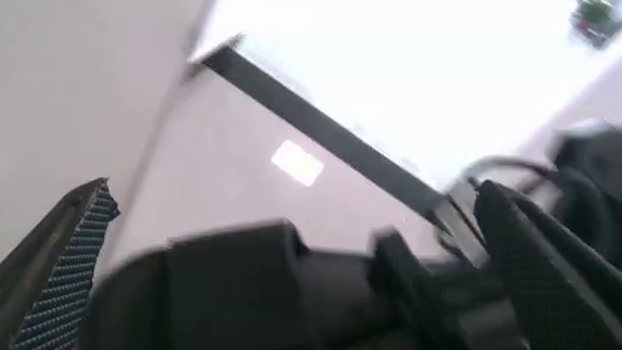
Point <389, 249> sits 291 millimetres from the camera.
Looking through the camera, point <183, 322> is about 229 millimetres away.
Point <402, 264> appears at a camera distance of 284 millimetres.
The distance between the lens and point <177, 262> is 251 millimetres.
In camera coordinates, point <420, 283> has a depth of 274 millimetres.
